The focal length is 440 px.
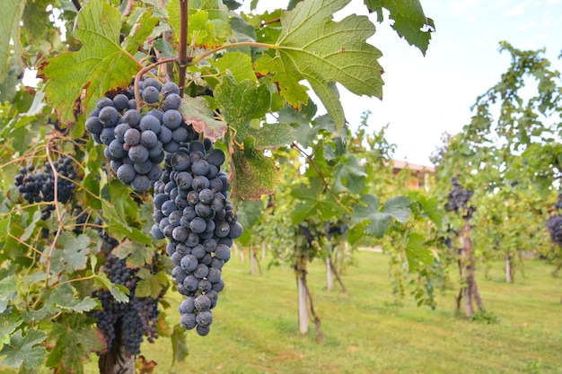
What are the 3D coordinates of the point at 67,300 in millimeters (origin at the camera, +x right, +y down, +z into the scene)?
(-708, 375, 1456)

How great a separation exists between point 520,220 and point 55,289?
26.1 ft

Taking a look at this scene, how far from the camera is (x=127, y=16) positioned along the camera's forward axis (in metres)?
1.52

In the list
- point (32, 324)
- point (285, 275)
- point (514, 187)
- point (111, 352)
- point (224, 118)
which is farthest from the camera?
point (285, 275)

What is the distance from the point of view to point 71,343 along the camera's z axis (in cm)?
162

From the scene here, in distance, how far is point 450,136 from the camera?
10398mm

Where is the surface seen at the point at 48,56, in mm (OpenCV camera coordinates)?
(-1138, -640, 2143)

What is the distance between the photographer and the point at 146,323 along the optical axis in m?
2.28

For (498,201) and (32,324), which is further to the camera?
(498,201)

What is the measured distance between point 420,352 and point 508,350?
5.07 feet

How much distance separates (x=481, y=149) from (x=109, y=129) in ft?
20.1

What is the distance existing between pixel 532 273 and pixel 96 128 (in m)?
19.7

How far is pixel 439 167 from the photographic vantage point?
7.86 m

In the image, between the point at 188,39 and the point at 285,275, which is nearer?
the point at 188,39

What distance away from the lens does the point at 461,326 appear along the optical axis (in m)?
8.58

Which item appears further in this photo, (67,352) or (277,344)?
(277,344)

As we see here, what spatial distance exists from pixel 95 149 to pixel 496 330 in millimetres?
8620

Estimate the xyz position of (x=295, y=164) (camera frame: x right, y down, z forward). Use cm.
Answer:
(31, -46, 909)

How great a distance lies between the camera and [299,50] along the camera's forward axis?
0.98 meters

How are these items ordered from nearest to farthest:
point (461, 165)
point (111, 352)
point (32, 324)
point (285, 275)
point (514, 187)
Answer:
1. point (32, 324)
2. point (111, 352)
3. point (514, 187)
4. point (461, 165)
5. point (285, 275)

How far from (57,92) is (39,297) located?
87 centimetres

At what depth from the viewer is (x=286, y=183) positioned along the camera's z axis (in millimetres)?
8555

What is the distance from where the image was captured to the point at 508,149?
18.9ft
